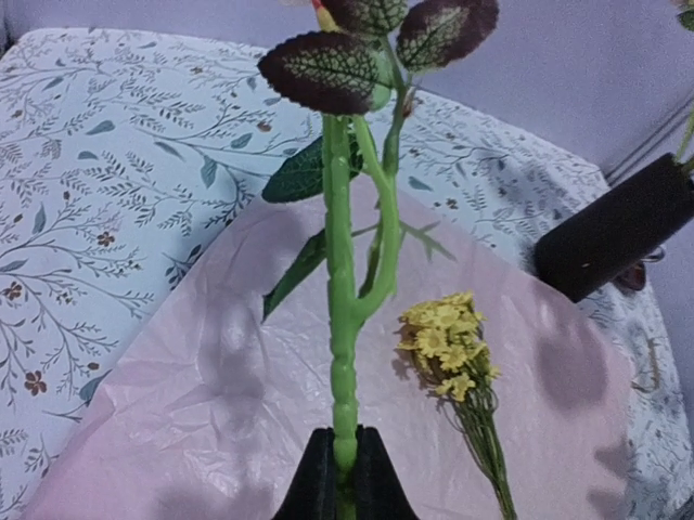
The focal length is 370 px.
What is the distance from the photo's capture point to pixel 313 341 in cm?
27.6

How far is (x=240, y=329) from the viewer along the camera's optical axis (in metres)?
0.260

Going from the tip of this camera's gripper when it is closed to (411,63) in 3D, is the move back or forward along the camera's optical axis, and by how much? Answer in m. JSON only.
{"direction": "back", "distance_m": 0.026}

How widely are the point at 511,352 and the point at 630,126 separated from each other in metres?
0.603

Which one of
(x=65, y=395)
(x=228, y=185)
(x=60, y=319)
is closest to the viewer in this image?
(x=65, y=395)

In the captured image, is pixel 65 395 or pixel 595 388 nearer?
pixel 65 395

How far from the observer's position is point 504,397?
0.307 m

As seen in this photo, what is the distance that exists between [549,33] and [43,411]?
714 millimetres

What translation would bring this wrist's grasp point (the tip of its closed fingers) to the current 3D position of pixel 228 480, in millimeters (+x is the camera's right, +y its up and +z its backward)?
(-76, -97, -111)

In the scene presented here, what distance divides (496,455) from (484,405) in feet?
0.158

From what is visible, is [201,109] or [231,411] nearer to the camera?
[231,411]

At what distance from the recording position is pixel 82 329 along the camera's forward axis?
0.216 meters

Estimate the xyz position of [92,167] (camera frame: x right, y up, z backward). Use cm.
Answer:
(-23.0, 8.0, -27.8)

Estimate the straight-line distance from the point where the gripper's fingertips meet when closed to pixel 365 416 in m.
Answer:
0.181

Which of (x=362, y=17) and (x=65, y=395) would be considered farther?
(x=65, y=395)

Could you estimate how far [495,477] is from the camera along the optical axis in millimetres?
261

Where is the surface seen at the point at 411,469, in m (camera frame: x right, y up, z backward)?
(0.052, -0.165, -0.248)

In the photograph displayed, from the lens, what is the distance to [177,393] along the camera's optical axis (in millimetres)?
220

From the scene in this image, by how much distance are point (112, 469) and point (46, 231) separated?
0.193 meters

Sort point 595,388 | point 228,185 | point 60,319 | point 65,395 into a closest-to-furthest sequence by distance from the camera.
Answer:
point 65,395, point 60,319, point 228,185, point 595,388

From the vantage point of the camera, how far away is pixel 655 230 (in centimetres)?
29.2

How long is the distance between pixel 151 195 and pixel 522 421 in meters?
0.396

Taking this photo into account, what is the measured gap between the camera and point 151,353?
0.226 metres

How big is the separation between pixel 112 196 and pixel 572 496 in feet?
1.728

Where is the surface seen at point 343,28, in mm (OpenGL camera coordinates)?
(0, 50, -71)

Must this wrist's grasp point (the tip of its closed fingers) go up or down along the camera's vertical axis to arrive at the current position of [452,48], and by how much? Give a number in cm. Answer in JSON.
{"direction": "up", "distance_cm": 9.6}

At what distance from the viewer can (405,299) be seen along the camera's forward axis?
0.324 m
